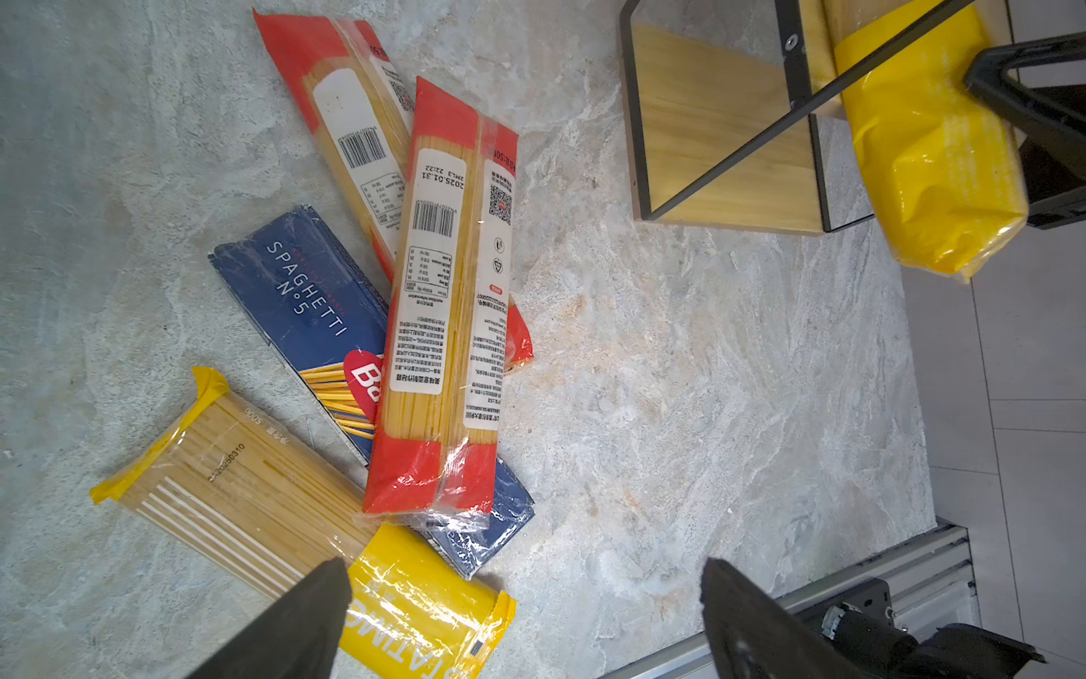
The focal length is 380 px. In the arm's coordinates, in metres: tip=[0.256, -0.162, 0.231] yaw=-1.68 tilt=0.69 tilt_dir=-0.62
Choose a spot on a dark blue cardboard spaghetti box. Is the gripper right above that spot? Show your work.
Dark blue cardboard spaghetti box: pixel (314, 307)
Where the gripper would land: (434, 466)
Gap right in the image ≈ -0.077 m
Gap up in the image ≈ 0.097 m
Image right, in the arm's axes = (cos(yaw), sin(yaw)) = (cos(-1.68), sin(-1.68)) = (-0.109, -0.994)
Image up, in the arm's axes = (-sin(yaw), cos(yaw)) = (0.994, -0.109)
Move = gap right × image right + gap up × image up = -0.077 × (-0.109, -0.994) + 0.097 × (0.994, -0.109) = (0.105, 0.066) m
Goal = tip + move = (0.256, -0.162) + (0.105, 0.066) = (0.361, -0.096) m
Length of the move = √(0.105² + 0.066²) = 0.124 m
Lined up (within 0.02 m)? 0.124 ≥ 0.02, so no
